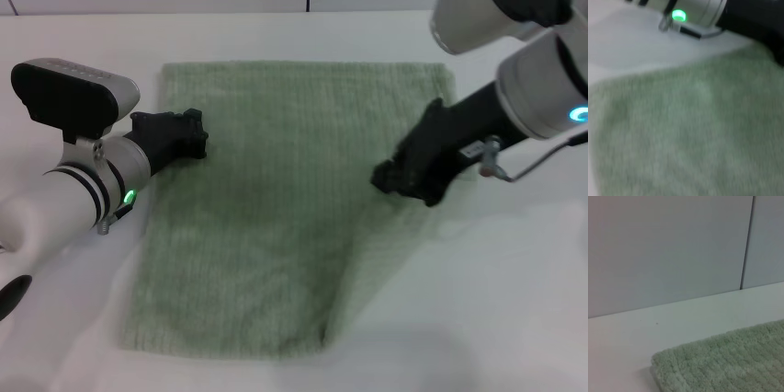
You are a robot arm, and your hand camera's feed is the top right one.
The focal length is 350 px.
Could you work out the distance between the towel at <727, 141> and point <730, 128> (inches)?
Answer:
0.6 inches.
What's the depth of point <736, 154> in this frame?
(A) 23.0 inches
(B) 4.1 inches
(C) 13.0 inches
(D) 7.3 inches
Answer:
C
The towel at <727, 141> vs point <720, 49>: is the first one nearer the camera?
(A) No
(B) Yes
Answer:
B
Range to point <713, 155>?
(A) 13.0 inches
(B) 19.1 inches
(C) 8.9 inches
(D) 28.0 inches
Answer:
A
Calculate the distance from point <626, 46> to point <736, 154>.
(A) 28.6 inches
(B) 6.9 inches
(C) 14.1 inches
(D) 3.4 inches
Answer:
B
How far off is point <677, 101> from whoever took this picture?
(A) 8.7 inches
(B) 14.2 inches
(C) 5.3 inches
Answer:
B
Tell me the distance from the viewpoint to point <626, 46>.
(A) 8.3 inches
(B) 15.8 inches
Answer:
B
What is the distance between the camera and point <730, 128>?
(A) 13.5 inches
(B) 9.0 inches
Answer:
A
